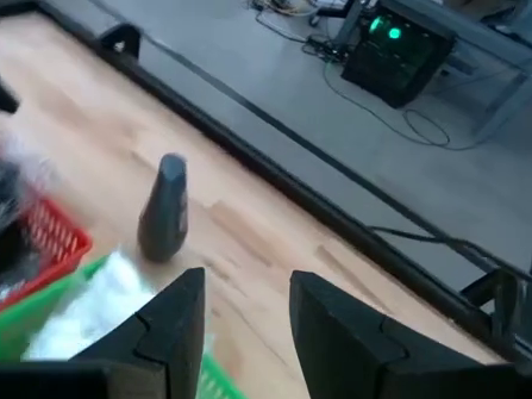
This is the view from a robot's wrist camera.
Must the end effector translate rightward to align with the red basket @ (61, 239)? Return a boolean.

false

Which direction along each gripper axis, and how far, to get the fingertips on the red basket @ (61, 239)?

12.5 cm left / 6.6 cm down / 17.7 cm forward

